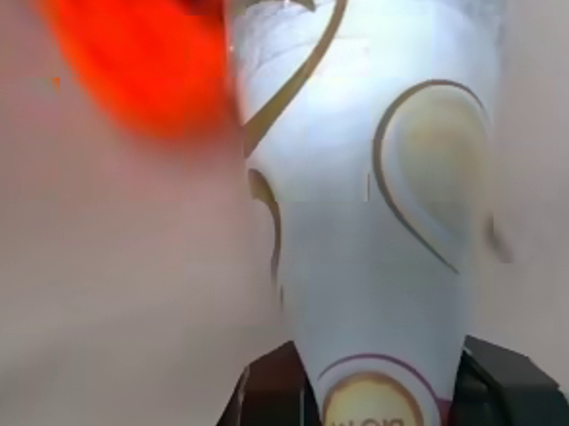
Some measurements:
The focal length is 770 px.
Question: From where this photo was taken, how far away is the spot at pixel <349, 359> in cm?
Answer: 7.0

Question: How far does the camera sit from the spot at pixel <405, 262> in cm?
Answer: 7.2

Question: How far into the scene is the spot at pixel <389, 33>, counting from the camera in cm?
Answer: 8.0

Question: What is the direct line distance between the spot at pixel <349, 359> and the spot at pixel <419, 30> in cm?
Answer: 3.5

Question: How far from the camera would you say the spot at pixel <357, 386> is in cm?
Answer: 6.9

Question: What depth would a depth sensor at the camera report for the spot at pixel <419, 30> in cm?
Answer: 8.1

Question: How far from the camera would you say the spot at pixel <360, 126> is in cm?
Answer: 7.6

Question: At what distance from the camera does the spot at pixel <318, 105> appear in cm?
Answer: 7.8

